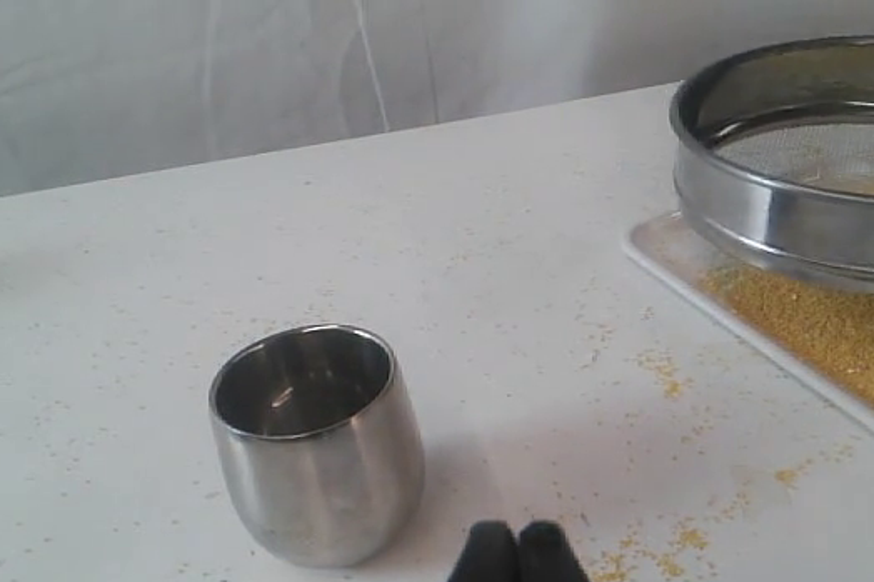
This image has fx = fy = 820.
how wide the small steel cup is (centimeters)?
Approx. 6.7 cm.
